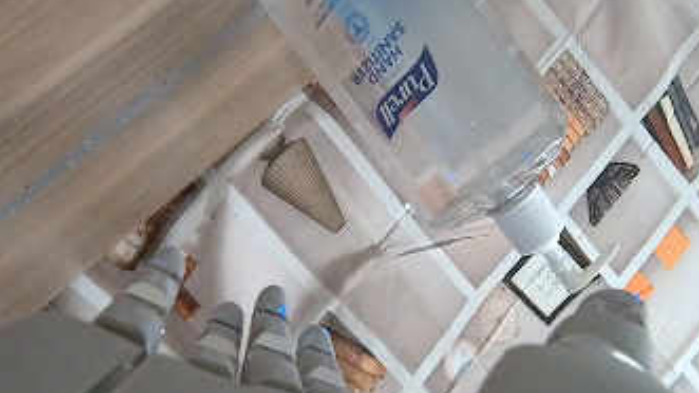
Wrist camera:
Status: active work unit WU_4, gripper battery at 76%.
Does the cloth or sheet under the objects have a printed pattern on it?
Yes, it's patterned.

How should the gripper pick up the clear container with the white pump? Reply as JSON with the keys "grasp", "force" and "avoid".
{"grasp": "around the sides of the clear body", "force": "firm but gentle, so the plastic isn't squeezed in", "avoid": "pressing the pump, which could release liquid"}

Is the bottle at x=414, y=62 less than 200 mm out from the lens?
No.

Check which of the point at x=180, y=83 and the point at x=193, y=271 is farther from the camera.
The point at x=193, y=271.

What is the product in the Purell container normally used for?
Cleaning hands and killing germs.

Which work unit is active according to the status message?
WU_4

